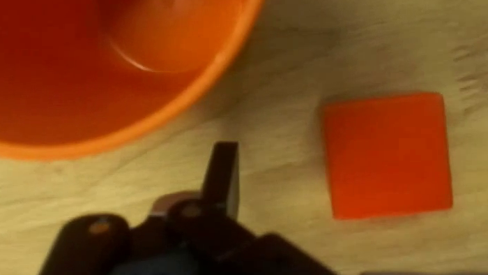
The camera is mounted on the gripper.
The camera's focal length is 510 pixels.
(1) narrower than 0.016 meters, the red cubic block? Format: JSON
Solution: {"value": false}
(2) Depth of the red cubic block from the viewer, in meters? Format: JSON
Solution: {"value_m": 0.143}
